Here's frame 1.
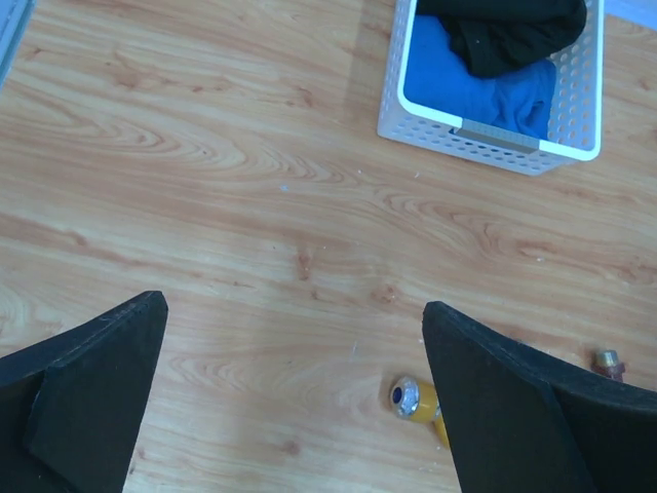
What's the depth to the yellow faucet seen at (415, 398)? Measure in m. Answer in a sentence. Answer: The distance from the camera to the yellow faucet seen at (415, 398) is 0.397 m.
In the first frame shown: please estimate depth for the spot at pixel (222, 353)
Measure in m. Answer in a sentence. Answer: The spot at pixel (222, 353) has a depth from the camera of 0.401 m.
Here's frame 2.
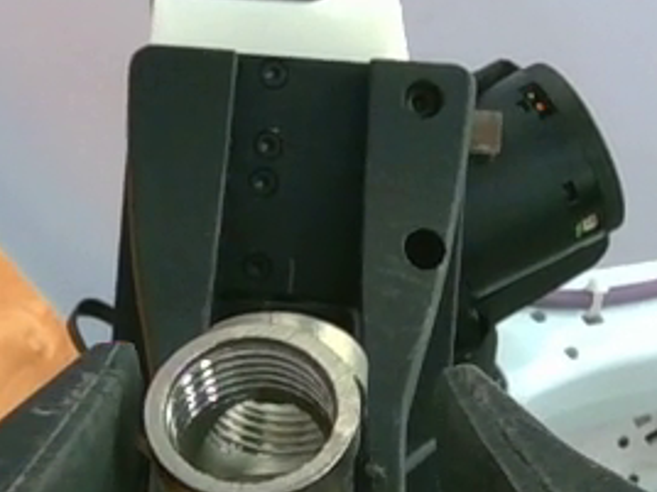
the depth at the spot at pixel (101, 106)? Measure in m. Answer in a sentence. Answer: The photo places the spot at pixel (101, 106) at a depth of 0.834 m.
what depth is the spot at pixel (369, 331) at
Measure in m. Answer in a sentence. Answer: Seen from the camera, the spot at pixel (369, 331) lies at a depth of 0.183 m.
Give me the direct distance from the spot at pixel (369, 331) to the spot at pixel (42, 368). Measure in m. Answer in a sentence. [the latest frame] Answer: As the crow flies, the spot at pixel (369, 331) to the spot at pixel (42, 368) is 0.594 m.
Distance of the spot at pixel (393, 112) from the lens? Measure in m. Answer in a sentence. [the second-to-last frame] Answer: The camera sees the spot at pixel (393, 112) at a depth of 0.428 m.
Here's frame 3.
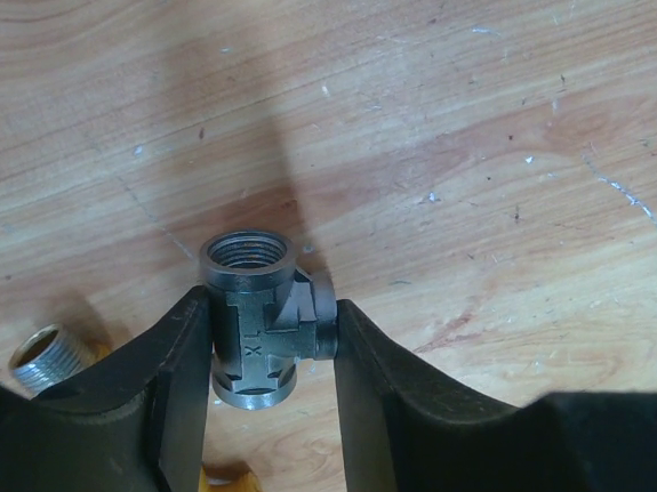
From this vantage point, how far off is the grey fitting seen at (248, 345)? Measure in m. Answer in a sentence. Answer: The grey fitting seen at (248, 345) appears at a camera distance of 0.130 m.
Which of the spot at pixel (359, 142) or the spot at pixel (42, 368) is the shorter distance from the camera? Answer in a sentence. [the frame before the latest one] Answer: Between the spot at pixel (359, 142) and the spot at pixel (42, 368), the one that comes first in depth is the spot at pixel (359, 142).
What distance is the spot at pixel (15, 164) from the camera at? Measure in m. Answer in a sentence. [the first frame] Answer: From the lens, the spot at pixel (15, 164) is about 0.390 m away.
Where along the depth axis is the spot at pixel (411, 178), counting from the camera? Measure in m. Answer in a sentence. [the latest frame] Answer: The spot at pixel (411, 178) sits 0.146 m from the camera.
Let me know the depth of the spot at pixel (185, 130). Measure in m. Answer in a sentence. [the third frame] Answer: The photo places the spot at pixel (185, 130) at a depth of 0.128 m.
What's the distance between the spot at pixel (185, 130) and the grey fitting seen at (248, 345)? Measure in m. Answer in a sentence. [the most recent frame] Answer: The distance from the spot at pixel (185, 130) to the grey fitting seen at (248, 345) is 0.060 m.
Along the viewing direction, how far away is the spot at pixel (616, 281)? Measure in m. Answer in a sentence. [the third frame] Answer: Along the camera's viewing axis, the spot at pixel (616, 281) is 0.175 m out.
